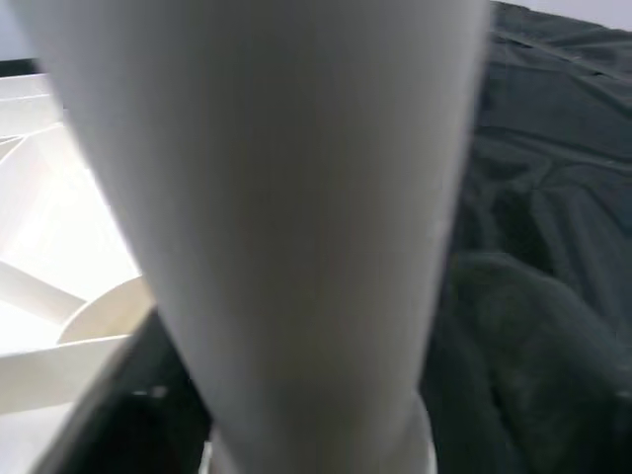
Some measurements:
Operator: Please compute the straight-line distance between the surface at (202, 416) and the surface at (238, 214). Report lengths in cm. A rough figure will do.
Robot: 4
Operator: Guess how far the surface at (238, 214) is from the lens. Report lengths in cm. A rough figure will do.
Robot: 4
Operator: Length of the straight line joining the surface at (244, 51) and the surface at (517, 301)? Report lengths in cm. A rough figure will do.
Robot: 6
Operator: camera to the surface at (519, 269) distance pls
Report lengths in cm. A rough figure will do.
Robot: 8
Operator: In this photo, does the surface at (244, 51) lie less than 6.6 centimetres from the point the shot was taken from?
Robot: yep
